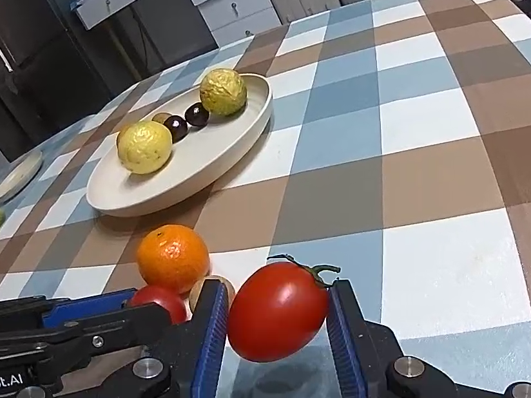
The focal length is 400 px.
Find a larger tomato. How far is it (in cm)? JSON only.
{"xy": [280, 312], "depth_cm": 11.3}
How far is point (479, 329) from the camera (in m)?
0.14
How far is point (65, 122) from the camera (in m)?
2.40
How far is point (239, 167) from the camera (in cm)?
32.1
